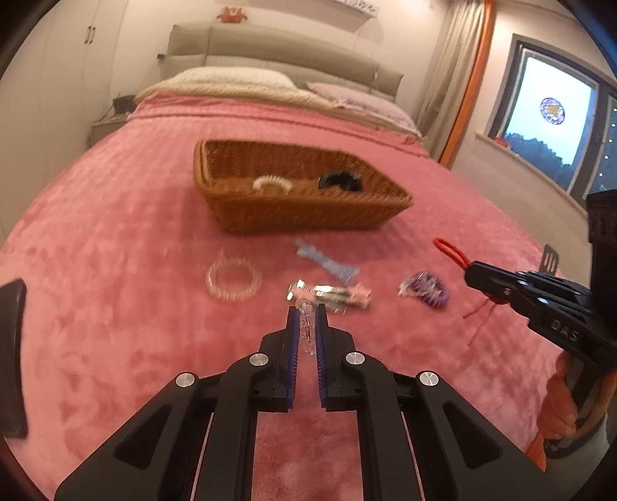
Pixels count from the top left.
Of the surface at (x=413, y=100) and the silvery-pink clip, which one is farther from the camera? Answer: the surface at (x=413, y=100)
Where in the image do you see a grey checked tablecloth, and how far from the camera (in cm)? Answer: I can't see the grey checked tablecloth here.
